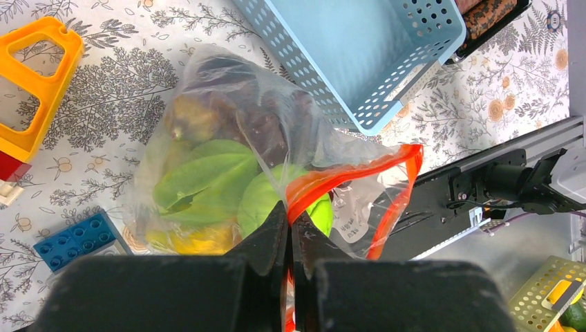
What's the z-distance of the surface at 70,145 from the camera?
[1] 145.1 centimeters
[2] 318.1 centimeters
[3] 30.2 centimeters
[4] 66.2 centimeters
3
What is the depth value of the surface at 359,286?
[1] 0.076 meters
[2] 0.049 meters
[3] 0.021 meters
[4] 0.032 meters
4
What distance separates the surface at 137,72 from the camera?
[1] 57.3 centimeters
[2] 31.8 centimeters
2
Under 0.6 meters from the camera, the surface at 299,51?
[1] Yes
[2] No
1
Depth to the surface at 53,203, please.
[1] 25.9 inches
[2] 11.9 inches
2
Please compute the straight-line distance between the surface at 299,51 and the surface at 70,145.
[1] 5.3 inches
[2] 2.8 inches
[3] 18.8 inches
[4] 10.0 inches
4
